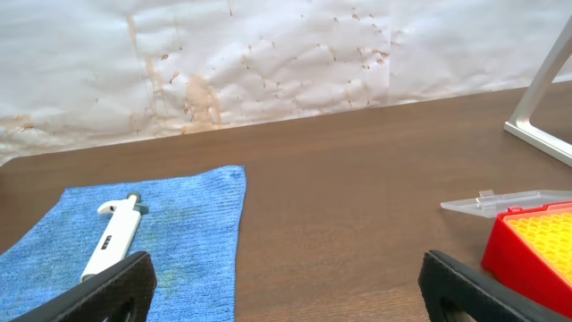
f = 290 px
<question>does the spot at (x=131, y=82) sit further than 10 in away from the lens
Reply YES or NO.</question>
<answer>YES</answer>
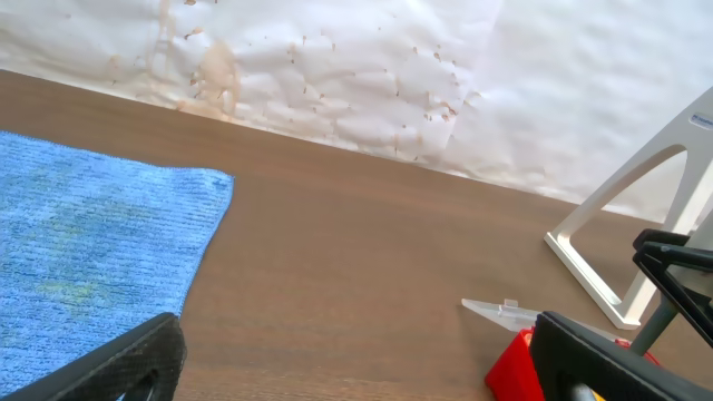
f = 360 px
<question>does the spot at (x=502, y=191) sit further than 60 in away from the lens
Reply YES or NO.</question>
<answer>NO</answer>
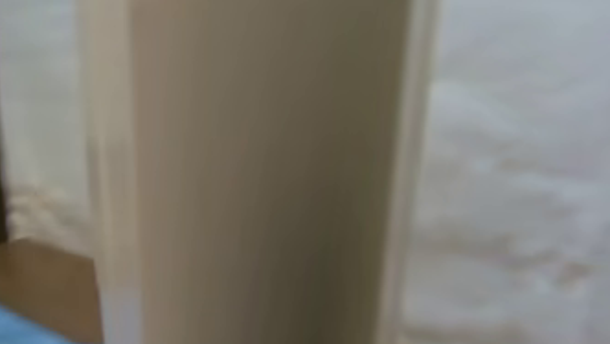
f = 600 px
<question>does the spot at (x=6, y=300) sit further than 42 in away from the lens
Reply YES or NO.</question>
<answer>NO</answer>
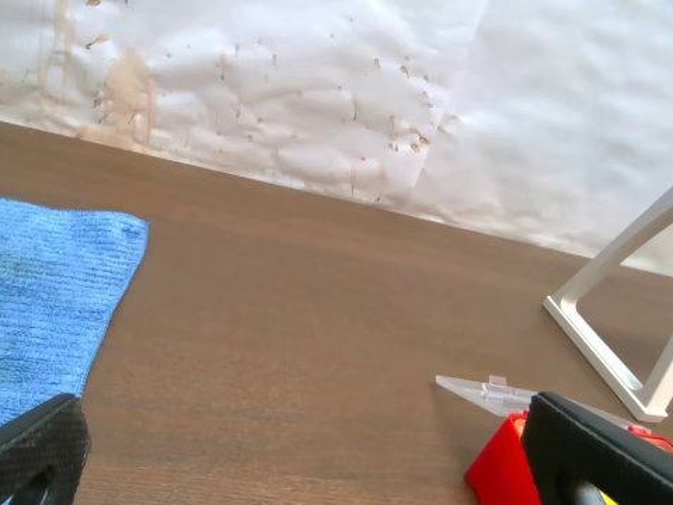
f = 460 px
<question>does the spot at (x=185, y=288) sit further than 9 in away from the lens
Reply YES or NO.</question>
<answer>YES</answer>
